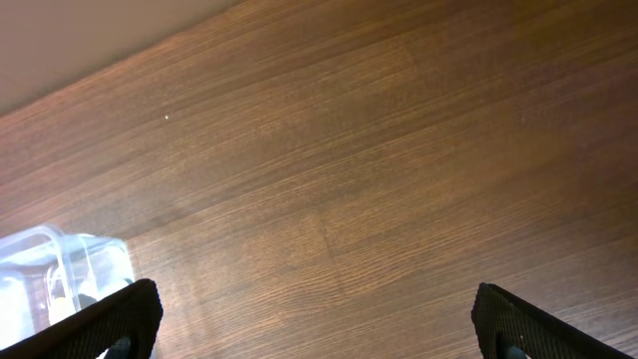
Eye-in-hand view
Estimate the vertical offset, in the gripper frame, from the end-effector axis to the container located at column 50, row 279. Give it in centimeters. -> down 20 cm
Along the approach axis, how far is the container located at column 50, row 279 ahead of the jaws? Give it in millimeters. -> 222 mm
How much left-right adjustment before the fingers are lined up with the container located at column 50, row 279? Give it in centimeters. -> left 32 cm
